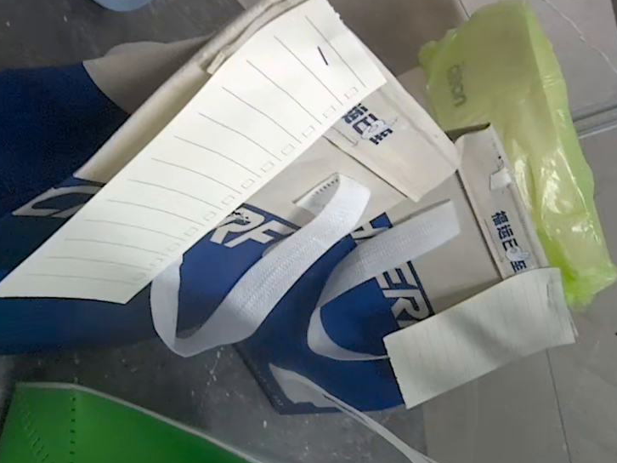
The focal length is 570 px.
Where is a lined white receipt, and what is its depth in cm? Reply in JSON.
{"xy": [300, 73], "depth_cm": 18.8}
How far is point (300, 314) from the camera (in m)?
0.47
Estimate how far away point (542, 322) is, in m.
0.44
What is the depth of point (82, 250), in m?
0.22
